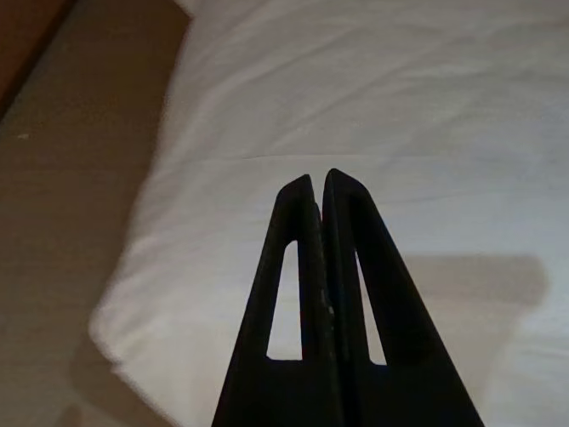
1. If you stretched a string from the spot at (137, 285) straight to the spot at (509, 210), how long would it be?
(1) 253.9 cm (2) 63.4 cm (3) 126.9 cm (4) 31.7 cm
4
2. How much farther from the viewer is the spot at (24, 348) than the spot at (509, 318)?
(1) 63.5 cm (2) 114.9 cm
1
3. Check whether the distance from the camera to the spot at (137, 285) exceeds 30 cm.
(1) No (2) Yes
2
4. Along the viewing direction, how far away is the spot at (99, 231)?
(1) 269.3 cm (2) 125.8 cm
2
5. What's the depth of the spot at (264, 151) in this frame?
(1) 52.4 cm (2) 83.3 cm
1
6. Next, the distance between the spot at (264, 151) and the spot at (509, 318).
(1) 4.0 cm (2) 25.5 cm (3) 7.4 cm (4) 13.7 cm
2
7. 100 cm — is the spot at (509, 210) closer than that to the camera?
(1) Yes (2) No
1
